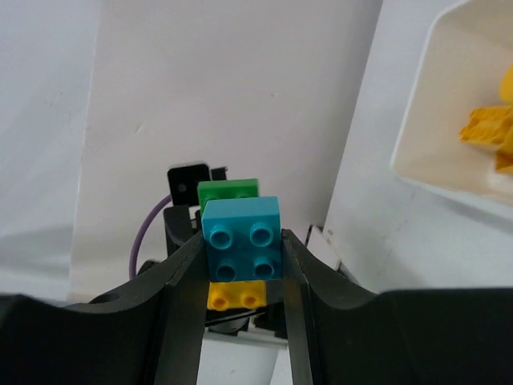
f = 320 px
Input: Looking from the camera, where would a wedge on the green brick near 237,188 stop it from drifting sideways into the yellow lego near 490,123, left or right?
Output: Right.
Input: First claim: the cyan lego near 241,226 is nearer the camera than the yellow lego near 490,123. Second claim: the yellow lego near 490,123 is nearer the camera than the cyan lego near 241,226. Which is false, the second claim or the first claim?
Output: The second claim.
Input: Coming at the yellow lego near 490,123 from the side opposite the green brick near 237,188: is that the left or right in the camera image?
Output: Right.
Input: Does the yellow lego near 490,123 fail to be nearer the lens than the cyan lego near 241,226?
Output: Yes.
